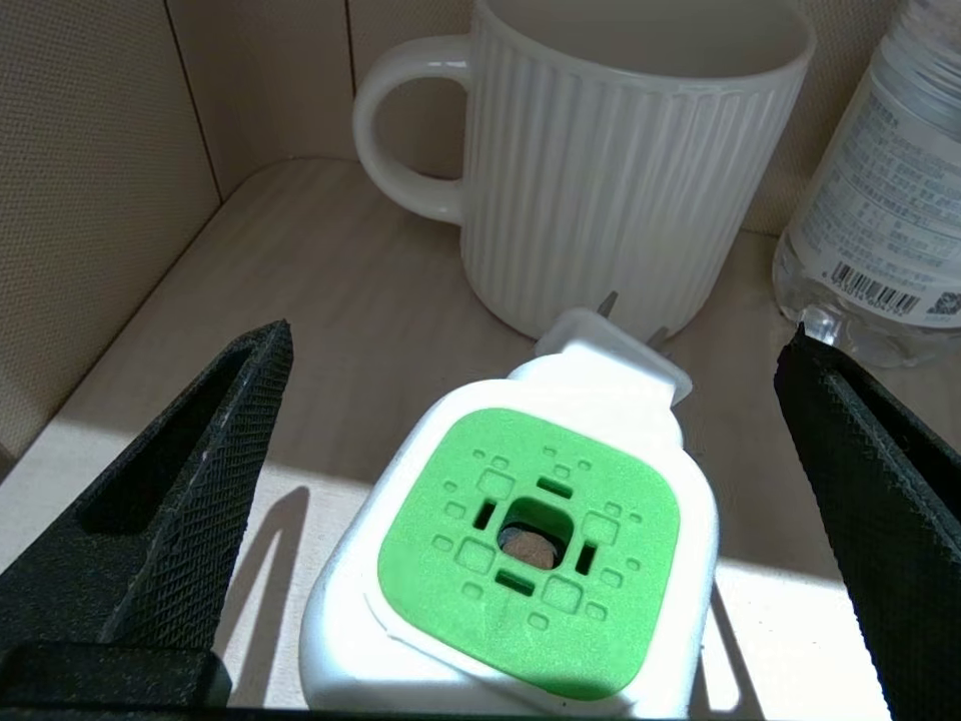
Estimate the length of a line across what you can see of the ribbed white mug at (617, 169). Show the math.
True span ≈ 12.3 cm
Endpoints: (365, 169), (764, 169)
Span in pixels = 764 - 365 = 399 px
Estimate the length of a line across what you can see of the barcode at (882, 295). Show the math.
True span ≈ 2.7 cm
Endpoints: (832, 273), (912, 309)
Span in pixels = √((912 - 832)² + (309 - 273)²) = 88 px
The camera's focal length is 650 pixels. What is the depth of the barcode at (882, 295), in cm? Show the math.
Distance = focal length · true span / span in pixels = 650 · 2.7 / 88 = 19.9 cm
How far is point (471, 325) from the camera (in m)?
0.230
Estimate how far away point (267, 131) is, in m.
0.273
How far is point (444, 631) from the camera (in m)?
0.076
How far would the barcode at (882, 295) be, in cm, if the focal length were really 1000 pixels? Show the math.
Distance = focal length · true span / span in pixels = 1000 · 2.7 / 88 = 30.7 cm
